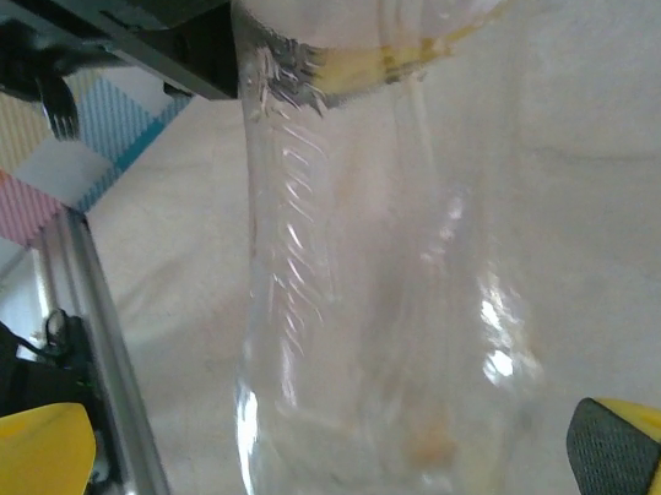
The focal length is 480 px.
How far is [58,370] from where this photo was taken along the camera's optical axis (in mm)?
425

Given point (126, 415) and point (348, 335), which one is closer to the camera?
point (348, 335)

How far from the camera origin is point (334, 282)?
1.194 ft

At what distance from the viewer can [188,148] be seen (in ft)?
1.806

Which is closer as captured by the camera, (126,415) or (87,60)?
(87,60)

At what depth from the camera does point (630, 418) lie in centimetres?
7.9

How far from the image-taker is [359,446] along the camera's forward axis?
11.73 inches

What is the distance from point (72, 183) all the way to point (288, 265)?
0.425 meters

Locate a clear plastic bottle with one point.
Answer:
(366, 293)

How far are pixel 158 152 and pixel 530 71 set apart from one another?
42.4 cm

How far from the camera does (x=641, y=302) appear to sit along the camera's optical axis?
255 mm

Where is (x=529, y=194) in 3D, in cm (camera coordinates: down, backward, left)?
(-3.5, -31.3, -12.9)

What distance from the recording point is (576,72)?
333 millimetres

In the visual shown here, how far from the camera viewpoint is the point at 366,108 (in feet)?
1.361

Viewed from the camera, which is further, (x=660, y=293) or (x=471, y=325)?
(x=471, y=325)

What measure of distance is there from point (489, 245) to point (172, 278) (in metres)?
0.300

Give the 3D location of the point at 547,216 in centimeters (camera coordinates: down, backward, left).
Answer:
(-1.9, -30.0, -13.5)

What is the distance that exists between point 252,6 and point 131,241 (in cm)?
44.5
